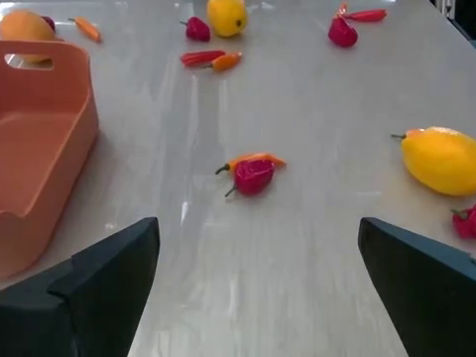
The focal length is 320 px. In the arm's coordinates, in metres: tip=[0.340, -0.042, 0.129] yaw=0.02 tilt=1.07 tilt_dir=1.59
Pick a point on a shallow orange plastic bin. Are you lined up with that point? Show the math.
Shallow orange plastic bin: pixel (5, 129)
Going straight down, the gripper lands at: (246, 344)
Error right in the picture ≈ -0.242 m
Error up in the picture ≈ 0.197 m
Picture right, in the arm's axes = (cos(yaw), sin(yaw)) = (cos(0.02), sin(0.02)) = (1.000, 0.020)
Picture up, in the arm's axes = (-sin(yaw), cos(yaw)) = (-0.020, 1.000)
Move = error right × picture right + error up × picture up = -0.242 × (1.000, 0.020) + 0.197 × (-0.020, 1.000) = (-0.246, 0.192) m
New position = tip + move = (0.340, -0.042) + (-0.246, 0.192) = (0.094, 0.150) m
Length of the move = √((-0.246)² + 0.192²) = 0.312 m
Lined up (within 0.02 m)? 0.312 ≥ 0.02, so no
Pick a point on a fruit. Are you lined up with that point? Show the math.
Fruit: pixel (227, 16)
Going straight down, the gripper lands at: (246, 344)
Error right in the picture ≈ -0.016 m
Error up in the picture ≈ 0.376 m
Picture right, in the arm's axes = (cos(yaw), sin(yaw)) = (cos(0.02), sin(0.02)) = (1.000, 0.020)
Picture up, in the arm's axes = (-sin(yaw), cos(yaw)) = (-0.020, 1.000)
Move = error right × picture right + error up × picture up = -0.016 × (1.000, 0.020) + 0.376 × (-0.020, 1.000) = (-0.024, 0.376) m
New position = tip + move = (0.340, -0.042) + (-0.024, 0.376) = (0.316, 0.334) m
Length of the move = √((-0.024)² + 0.376²) = 0.377 m
Lined up (within 0.02 m)? 0.377 ≥ 0.02, so no
